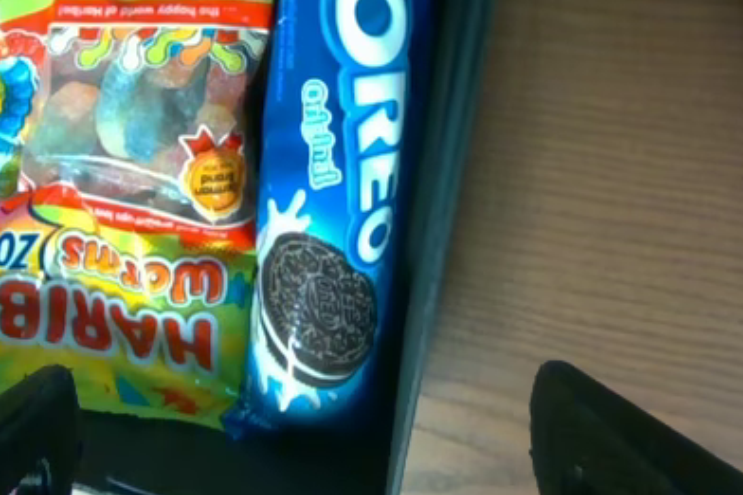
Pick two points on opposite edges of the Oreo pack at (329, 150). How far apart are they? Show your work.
Physical size ≈ 4.6 cm
Edges: (263, 144), (414, 158)
Size in pixels = √((414 − 263)² + (158 − 144)²) = 152 px
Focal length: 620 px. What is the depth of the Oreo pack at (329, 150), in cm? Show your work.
Distance from the camera = focal length × physical size / size in pixels = 620 × 4.6 / 152 = 18.8 cm
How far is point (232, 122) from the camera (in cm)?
19.8
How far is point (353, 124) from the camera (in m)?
0.18
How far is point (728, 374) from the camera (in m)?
0.21
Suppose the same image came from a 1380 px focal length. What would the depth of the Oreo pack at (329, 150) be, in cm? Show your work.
Distance from the camera = focal length × physical size / size in pixels = 1380 × 4.6 / 152 = 41.8 cm
